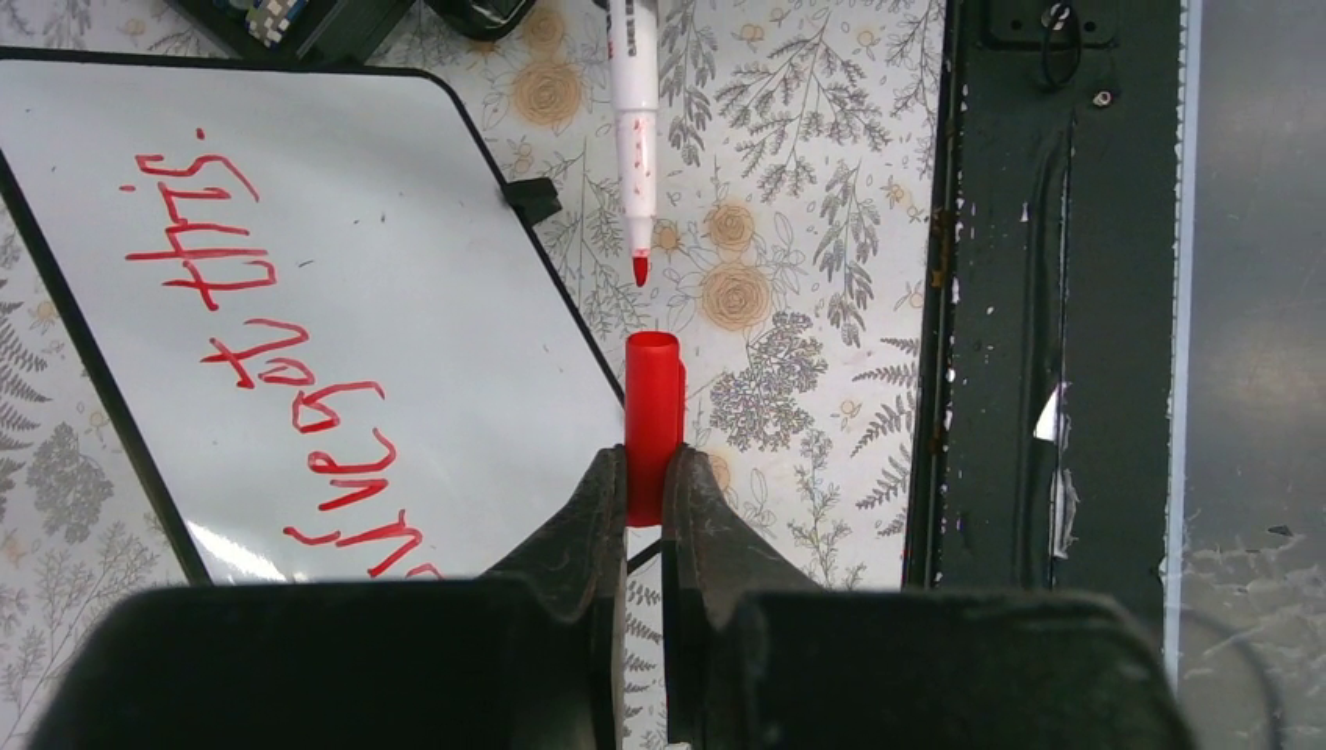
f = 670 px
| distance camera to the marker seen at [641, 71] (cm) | 13.1 |
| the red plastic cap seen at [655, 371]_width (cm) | 1.2 |
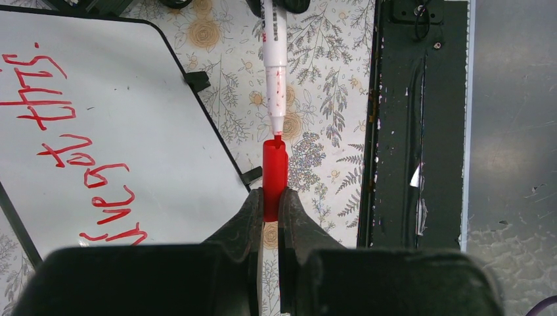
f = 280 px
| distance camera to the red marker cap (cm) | 13.5 |
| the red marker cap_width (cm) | 1.2 |
